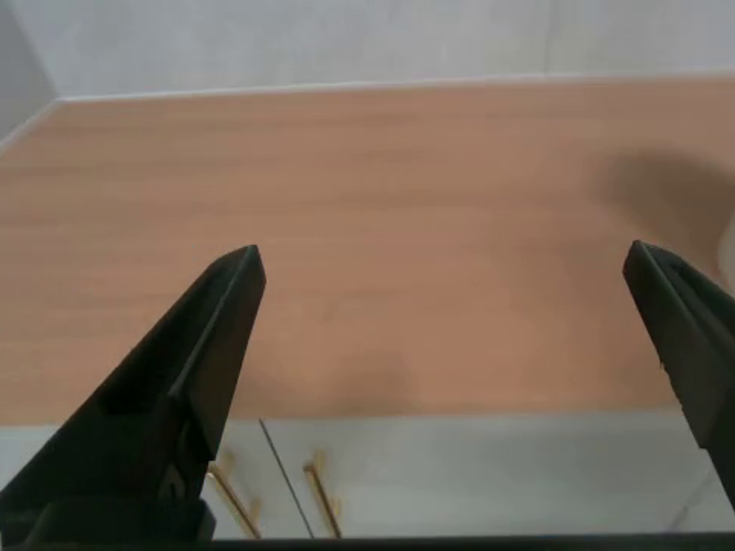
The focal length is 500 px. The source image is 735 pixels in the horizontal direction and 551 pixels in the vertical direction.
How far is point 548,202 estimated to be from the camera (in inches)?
20.46

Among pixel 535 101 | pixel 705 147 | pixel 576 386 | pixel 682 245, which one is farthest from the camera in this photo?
pixel 535 101

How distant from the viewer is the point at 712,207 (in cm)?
49.1

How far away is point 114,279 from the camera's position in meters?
0.483

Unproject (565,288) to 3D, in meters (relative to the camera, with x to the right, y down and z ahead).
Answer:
(0.173, 0.011, 0.423)

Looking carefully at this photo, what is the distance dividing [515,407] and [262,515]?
0.294 metres

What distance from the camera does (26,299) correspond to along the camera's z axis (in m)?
0.473

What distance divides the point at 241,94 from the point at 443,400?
628 mm

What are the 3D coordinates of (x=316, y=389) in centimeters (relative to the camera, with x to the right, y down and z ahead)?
(-3.7, 8.4, 37.0)

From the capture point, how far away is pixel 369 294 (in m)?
0.439

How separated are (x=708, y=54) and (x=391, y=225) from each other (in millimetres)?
625

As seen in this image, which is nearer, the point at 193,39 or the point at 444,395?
the point at 444,395

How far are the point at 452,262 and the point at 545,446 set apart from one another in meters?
0.178

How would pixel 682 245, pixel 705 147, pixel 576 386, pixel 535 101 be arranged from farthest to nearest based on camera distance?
1. pixel 535 101
2. pixel 705 147
3. pixel 682 245
4. pixel 576 386

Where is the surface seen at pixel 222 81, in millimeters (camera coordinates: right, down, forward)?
(-223, -301, 800)

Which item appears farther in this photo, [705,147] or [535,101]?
[535,101]

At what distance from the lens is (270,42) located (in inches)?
29.70

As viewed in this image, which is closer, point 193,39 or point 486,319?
point 486,319

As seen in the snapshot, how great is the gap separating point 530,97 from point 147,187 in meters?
0.535

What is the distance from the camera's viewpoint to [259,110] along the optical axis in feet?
2.439

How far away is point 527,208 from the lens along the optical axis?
1.684ft

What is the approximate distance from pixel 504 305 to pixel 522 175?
0.706ft

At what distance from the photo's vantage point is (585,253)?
0.454 meters
